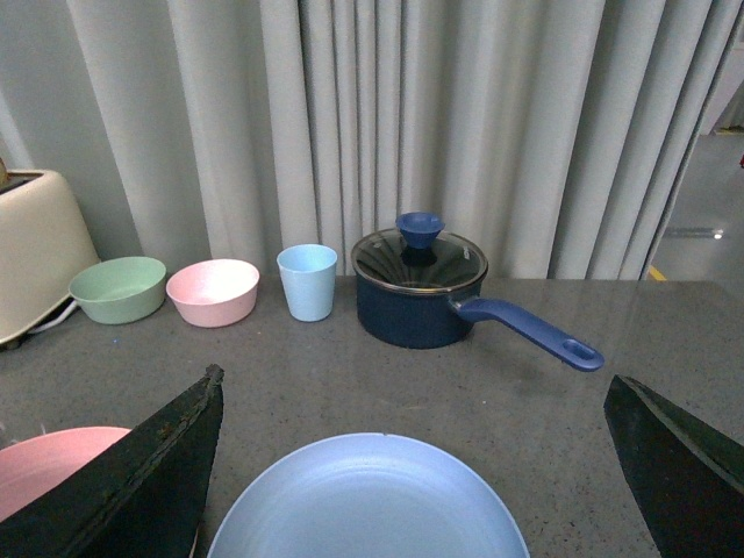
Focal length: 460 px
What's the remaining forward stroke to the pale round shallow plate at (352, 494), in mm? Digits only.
166

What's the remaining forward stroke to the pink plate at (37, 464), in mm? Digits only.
175

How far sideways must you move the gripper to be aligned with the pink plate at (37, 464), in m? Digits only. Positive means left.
0.28

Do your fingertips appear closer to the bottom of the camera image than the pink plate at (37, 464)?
no

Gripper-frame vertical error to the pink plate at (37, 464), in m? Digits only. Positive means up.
-0.25

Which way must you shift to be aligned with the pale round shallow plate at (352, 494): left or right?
left

